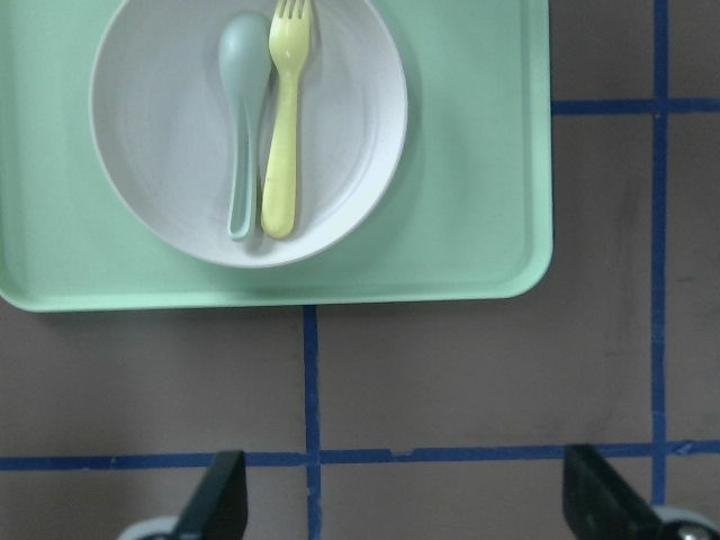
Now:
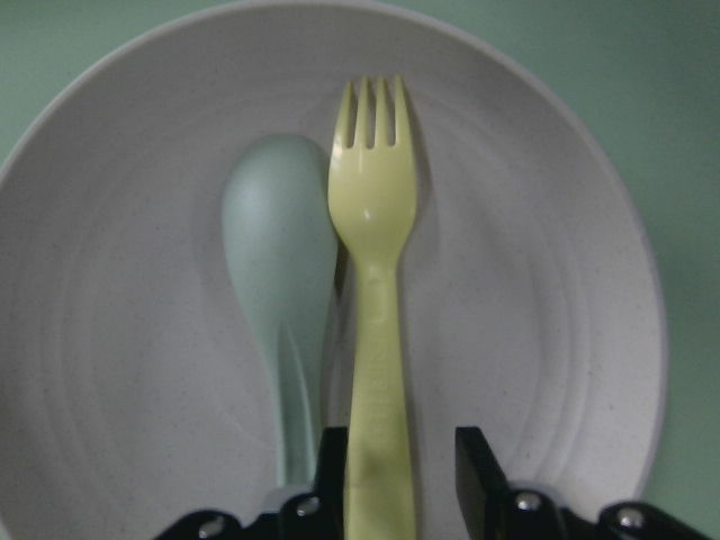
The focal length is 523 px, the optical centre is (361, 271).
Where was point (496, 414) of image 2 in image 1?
[340, 160]
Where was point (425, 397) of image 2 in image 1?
[307, 148]
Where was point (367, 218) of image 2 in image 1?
[287, 56]
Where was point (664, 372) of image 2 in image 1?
[404, 132]
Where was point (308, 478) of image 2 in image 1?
[247, 174]
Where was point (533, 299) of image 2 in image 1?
[362, 106]
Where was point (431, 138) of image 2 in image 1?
[322, 22]
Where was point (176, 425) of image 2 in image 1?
[186, 148]
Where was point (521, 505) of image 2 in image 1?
on the gripper
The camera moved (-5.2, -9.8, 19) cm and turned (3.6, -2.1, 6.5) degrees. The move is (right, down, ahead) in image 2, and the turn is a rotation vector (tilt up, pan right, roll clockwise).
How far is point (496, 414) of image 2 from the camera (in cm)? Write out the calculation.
Match in image 1: (340, 160)
Lens distortion: small
Corrected for the turn = (340, 160) rotated by (-3.6, 2.1, -6.5) degrees = (349, 196)
Parallax in y = 196 - 414 = -218 px
Pixels from centre = 196 - 271 = -75 px
Depth = (focal length * move down - pixels from centre * move ahead) / parallax = (523 * (-9.8) - (-75) * 19) / (-218) = (-5125.4 - (-1425)) / (-218) = -3700.4 / (-218) = 17.0 cm
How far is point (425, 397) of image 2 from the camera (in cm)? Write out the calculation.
Match in image 1: (307, 148)
Lens distortion: small
Corrected for the turn = (307, 148) rotated by (-3.6, 2.1, -6.5) degrees = (315, 188)
Parallax in y = 188 - 397 = -209 px
Pixels from centre = 188 - 271 = -83 px
Depth = (focal length * move down - pixels from centre * move ahead) / parallax = (523 * (-9.8) - (-83) * 19) / (-209) = (-5125.4 - (-1577)) / (-209) = -3548.4 / (-209) = 17.0 cm
